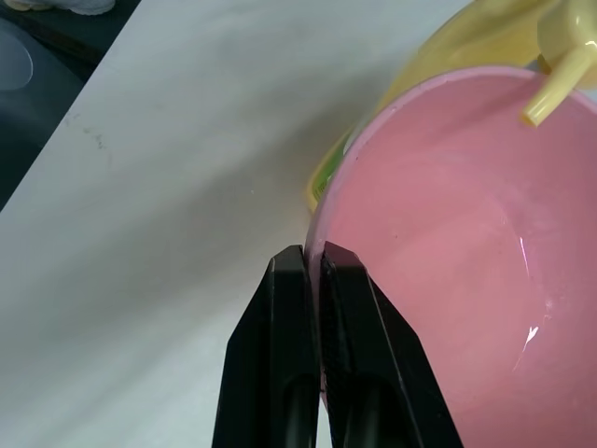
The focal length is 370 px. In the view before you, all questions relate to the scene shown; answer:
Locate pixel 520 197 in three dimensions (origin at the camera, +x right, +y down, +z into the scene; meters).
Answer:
(0.089, -0.010, 0.143)

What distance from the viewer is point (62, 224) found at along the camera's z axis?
25.4 centimetres

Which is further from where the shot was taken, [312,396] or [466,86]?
[466,86]

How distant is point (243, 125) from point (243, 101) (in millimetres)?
22

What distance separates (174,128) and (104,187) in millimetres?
68

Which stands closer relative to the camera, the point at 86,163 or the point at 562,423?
the point at 562,423

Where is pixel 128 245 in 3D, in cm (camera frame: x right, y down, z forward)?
(-11.8, 1.6, 26.1)

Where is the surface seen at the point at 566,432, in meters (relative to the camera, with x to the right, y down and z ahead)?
(0.101, 0.077, 0.135)

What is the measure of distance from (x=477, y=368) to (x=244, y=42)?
29.9cm

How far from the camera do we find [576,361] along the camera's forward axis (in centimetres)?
14.2

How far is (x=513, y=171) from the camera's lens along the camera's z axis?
0.138 metres

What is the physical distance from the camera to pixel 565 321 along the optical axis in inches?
5.76

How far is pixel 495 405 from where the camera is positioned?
0.140m

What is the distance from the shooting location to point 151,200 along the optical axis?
271mm

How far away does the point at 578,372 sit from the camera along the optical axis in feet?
0.461

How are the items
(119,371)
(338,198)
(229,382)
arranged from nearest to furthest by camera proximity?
(229,382) < (338,198) < (119,371)

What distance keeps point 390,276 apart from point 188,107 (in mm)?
227

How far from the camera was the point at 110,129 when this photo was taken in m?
0.274

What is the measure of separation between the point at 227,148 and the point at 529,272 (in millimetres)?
221

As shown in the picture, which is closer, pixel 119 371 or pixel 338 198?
pixel 338 198

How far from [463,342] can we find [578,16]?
0.370 feet

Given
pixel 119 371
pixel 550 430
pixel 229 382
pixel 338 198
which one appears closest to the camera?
pixel 229 382

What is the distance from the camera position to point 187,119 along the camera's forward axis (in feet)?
0.950
